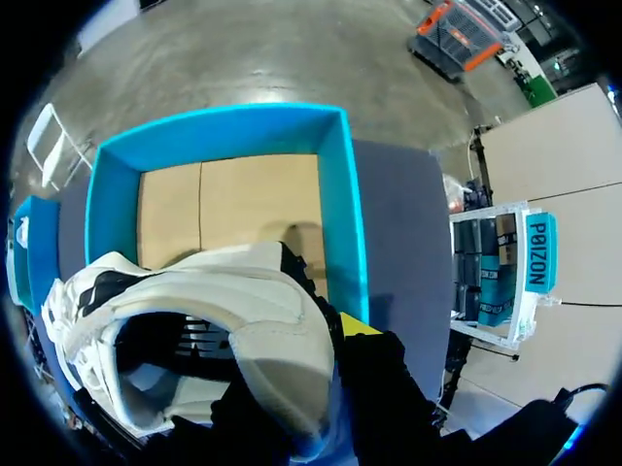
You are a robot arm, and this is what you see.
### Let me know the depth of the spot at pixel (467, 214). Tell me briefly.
108.5 cm or so.

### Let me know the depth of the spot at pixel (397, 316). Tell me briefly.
38.0 cm or so.

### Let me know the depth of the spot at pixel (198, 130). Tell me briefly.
20.6 cm or so.

